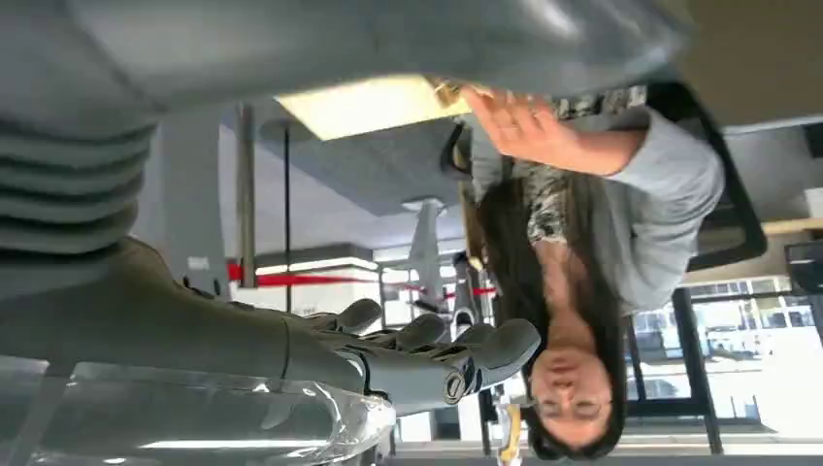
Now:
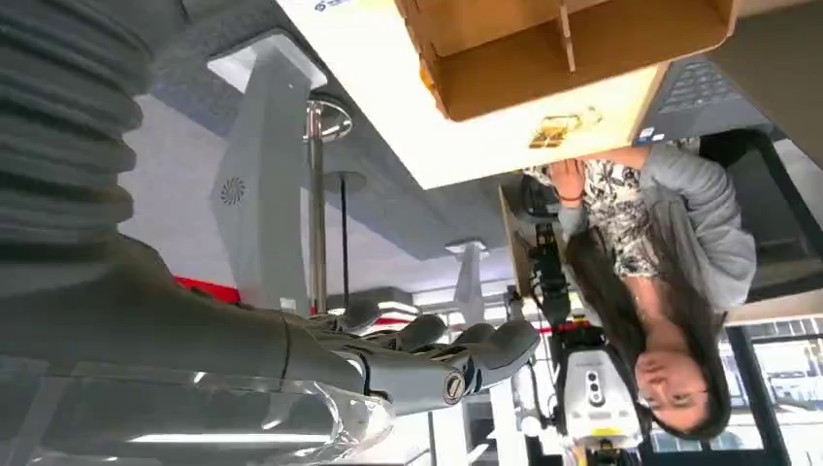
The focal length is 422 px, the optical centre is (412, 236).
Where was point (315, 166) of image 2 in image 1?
[244, 113]
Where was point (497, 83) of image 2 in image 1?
out of view
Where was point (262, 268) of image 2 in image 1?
[165, 225]
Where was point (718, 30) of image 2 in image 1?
out of view
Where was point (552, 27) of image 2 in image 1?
out of view
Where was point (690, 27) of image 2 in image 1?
out of view
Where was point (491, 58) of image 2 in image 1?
out of view
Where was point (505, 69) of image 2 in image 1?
out of view
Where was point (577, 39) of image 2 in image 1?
out of view
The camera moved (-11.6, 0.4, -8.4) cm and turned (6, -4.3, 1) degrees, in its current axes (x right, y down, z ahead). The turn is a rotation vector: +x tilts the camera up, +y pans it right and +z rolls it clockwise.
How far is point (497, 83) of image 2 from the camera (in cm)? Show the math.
Same point in image 1: out of view, so can't triangulate
Estimated depth ≈ 31.9 cm
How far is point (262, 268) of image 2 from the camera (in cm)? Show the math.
Same point in image 1: (165, 225)
Lens distortion: small
Corrected for the turn = (165, 225) rotated by (-6, 4.3, -1) degrees = (205, 273)
Shift in x = 205 - 262 = -57 px
Pixels from centre = 205 - 412 = -207 px
Depth = (focal length × move right - pixels from centre × move ahead) / shift = (422 × (-11.6) - (-207) × (-8.4)) / (-57) = (-4895.2 - 1738.8) / (-57) = -6634 / (-57) = 116.4 cm
